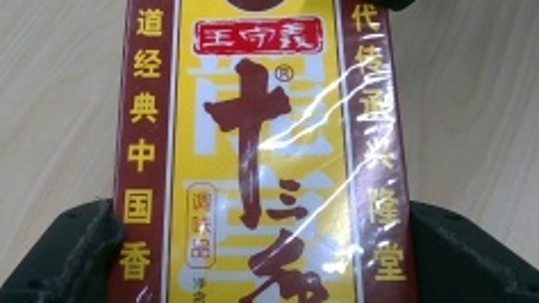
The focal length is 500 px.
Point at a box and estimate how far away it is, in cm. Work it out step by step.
Pixel: (262, 279)
Edges: (119, 148), (401, 152)
Size in pixels = √((401 - 119)² + (152 - 148)²) = 282 px
True size ≈ 5.1 cm
Distance from the camera = focal length × true size / size in pixels = 500 × 5.1 / 282 = 9.0 cm
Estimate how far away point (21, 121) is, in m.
0.243
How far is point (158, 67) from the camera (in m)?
0.095
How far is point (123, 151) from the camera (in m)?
0.091
